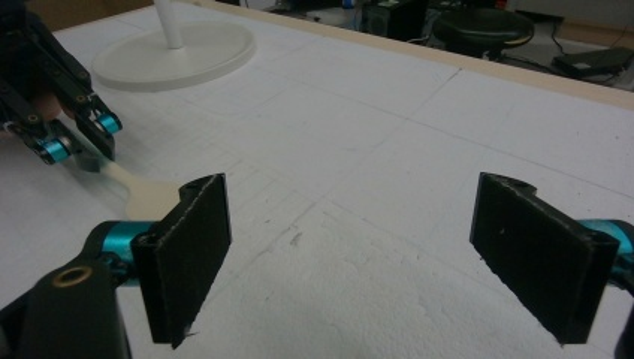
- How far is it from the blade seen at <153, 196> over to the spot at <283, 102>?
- 15.9 centimeters
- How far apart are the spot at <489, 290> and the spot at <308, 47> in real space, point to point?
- 37.3 centimeters
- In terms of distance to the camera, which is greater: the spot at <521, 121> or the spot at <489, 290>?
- The spot at <521, 121>
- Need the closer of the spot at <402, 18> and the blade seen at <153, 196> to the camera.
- The blade seen at <153, 196>
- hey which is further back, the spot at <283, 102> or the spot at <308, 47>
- The spot at <308, 47>
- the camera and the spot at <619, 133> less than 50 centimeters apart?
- Yes
